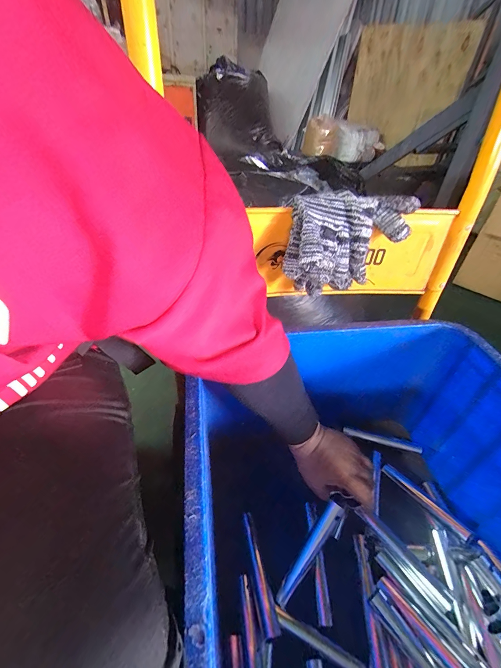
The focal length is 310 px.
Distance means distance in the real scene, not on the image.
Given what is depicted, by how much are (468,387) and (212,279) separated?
0.443 m

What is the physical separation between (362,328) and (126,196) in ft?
1.265

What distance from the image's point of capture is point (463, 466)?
0.481m

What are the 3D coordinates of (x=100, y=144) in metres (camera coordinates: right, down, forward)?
(-0.060, -0.075, 0.122)

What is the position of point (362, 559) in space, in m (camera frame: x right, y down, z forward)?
(0.155, 0.312, 0.425)

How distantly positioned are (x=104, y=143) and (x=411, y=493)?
579mm

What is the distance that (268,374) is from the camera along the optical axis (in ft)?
1.088

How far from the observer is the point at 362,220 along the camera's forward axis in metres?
0.383

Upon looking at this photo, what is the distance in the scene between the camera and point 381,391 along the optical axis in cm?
59.4

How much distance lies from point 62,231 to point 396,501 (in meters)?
0.571

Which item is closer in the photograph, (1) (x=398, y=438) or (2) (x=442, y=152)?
(1) (x=398, y=438)

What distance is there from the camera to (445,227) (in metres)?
0.439

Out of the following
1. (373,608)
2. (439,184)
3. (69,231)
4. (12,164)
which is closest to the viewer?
(12,164)

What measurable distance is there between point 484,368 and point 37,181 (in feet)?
1.667

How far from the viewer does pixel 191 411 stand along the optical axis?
32.4 centimetres

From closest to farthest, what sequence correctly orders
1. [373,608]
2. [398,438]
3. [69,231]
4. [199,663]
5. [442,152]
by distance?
1. [69,231]
2. [199,663]
3. [373,608]
4. [398,438]
5. [442,152]

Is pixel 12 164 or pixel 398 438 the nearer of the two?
pixel 12 164

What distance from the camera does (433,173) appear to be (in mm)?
2281

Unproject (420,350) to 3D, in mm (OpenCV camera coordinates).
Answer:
(268, 26, 483)

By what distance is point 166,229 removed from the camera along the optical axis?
15.1 cm

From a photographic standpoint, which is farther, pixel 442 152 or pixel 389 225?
pixel 442 152

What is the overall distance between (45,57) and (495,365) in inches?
20.30

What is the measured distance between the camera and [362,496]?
38.2 centimetres
